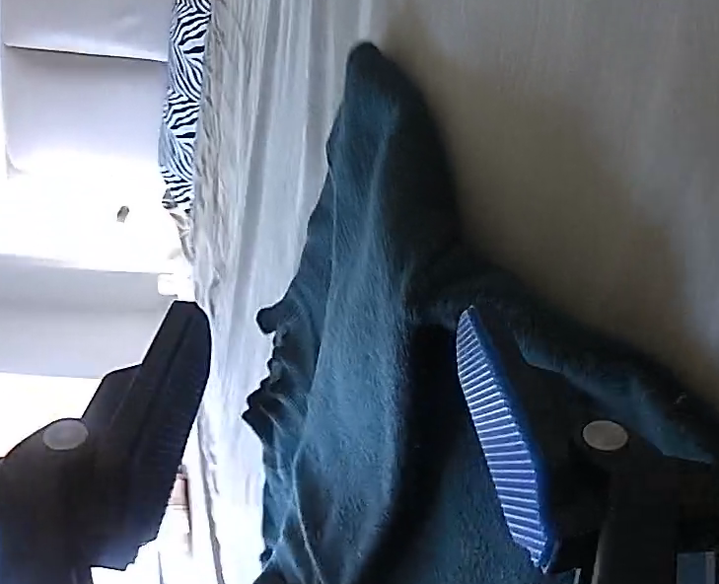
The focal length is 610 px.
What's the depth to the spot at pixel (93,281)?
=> The depth is 90.3 in.
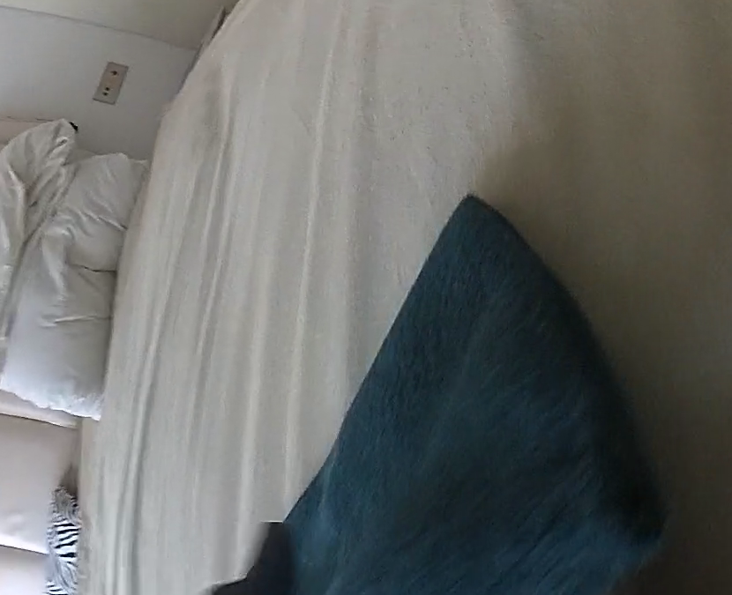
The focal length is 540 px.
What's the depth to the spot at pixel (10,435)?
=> The depth is 54.5 in.
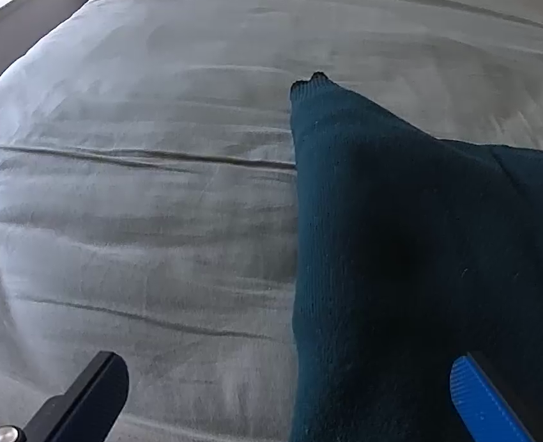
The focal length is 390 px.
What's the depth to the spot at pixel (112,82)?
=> The depth is 15.6 in.
